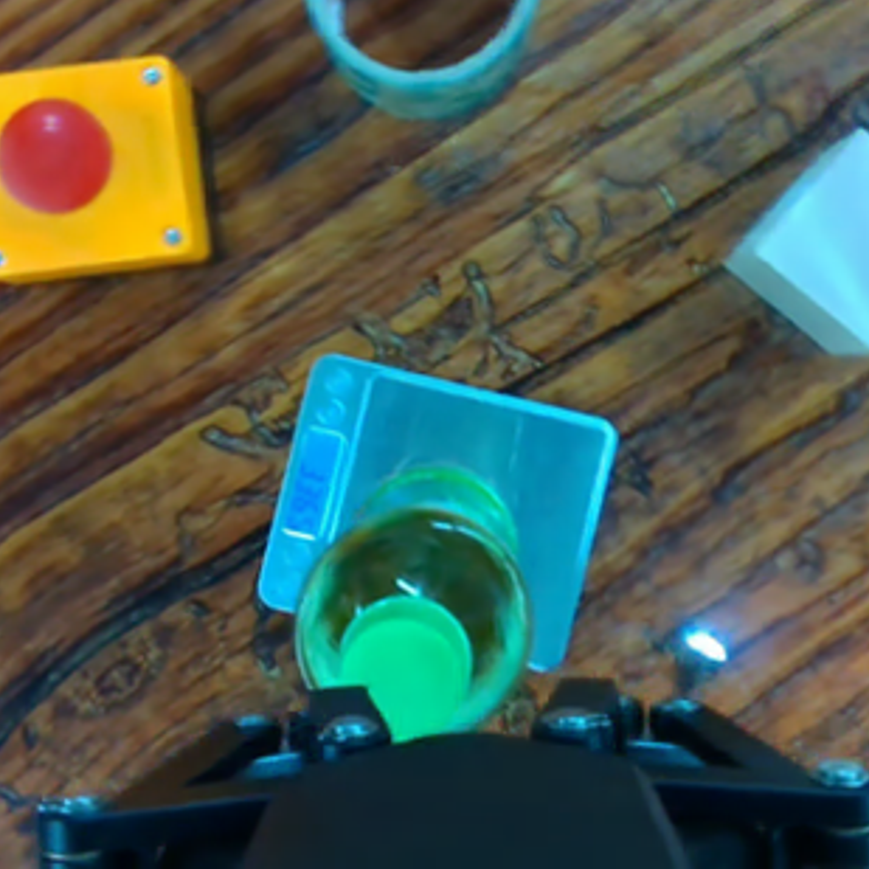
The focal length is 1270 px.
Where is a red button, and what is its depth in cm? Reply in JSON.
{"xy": [54, 153], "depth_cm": 44.2}
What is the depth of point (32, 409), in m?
0.52
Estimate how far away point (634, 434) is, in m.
0.52
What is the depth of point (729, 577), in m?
0.52
